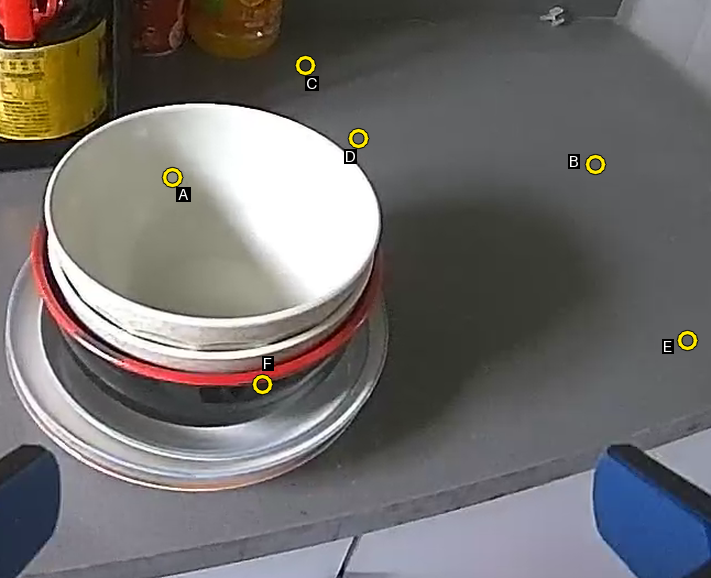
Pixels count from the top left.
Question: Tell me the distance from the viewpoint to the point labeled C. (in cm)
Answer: 69.4

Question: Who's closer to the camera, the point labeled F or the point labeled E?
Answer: point labeled F

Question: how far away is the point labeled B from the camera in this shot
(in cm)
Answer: 67.7

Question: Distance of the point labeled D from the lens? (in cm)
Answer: 63.7

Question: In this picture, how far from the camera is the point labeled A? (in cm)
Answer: 41.7

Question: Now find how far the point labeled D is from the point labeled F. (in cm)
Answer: 32.6

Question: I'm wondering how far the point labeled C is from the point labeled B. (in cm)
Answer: 26.3

